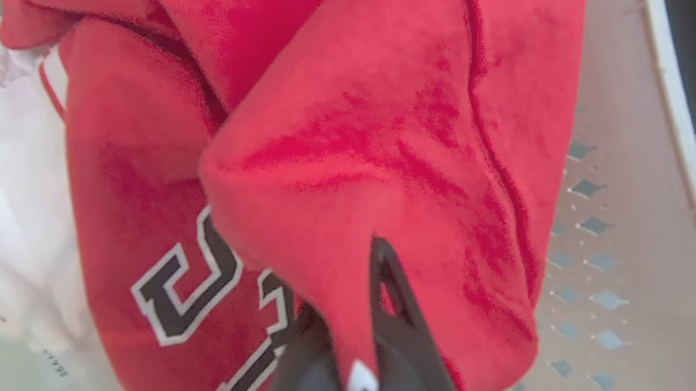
depth at the spot at pixel (609, 383)	5.9 inches
sensor-to-spot at pixel (50, 389) distance	7.3 inches
sensor-to-spot at pixel (629, 43) distance	5.0 inches
3D dist the spot at pixel (681, 314) to the spot at pixel (629, 43)	3.1 inches
sensor-to-spot at pixel (681, 314) distance	5.3 inches
distance camera to the spot at pixel (662, 306)	5.5 inches
